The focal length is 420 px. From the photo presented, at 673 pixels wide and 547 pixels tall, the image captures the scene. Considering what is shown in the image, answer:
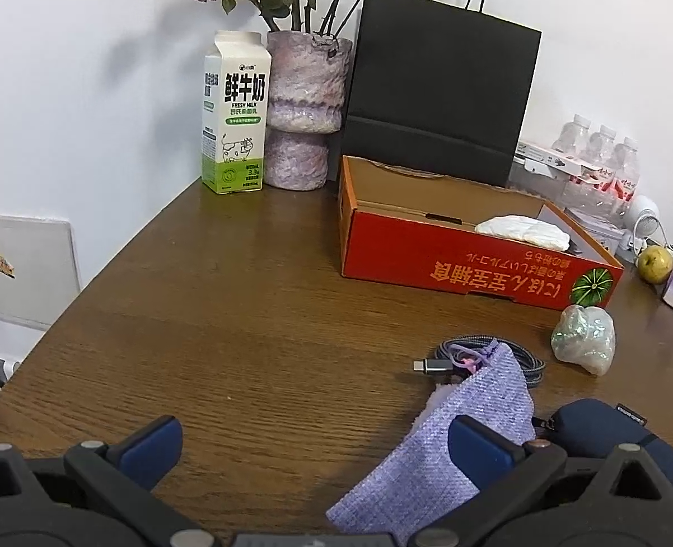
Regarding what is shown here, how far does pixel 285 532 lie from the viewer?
17.8 centimetres

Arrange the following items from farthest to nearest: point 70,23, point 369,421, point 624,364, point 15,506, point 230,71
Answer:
1. point 70,23
2. point 230,71
3. point 624,364
4. point 369,421
5. point 15,506

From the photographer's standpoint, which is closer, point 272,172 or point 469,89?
point 469,89

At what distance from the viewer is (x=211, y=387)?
0.259 metres

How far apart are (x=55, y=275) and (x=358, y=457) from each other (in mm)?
918

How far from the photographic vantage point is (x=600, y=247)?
0.452m

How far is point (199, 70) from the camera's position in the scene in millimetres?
636

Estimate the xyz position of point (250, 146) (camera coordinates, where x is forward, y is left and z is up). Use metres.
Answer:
(0.560, 0.118, 0.180)

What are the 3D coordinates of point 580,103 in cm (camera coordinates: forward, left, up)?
(62.0, -44.4, 31.9)

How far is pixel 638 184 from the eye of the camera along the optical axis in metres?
0.672

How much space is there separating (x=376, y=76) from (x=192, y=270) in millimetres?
371

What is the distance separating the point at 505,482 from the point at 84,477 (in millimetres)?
90

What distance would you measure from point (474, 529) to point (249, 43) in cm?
59.7

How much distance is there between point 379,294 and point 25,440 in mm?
319

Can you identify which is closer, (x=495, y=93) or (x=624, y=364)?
(x=624, y=364)

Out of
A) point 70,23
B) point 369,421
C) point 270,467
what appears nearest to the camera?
point 270,467

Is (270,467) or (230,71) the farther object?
(230,71)

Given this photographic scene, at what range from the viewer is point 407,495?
15.3cm

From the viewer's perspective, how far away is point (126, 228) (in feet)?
2.571

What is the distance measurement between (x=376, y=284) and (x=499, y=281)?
0.424 feet

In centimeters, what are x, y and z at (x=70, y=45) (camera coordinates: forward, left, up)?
(59.8, 50.0, 46.0)

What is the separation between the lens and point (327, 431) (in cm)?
24.2

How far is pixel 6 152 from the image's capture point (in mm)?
695
